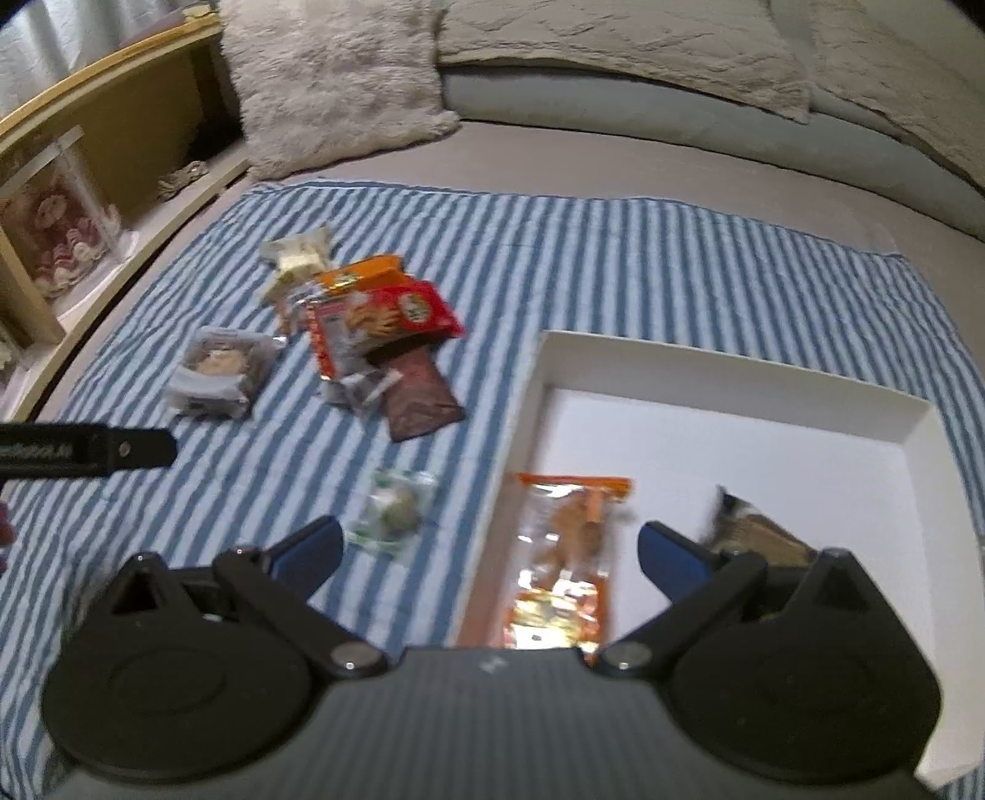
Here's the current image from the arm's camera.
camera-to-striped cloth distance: 40.7 cm
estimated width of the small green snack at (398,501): 3.6 cm
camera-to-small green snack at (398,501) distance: 26.0 cm
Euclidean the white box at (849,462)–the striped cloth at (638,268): 26.1 cm
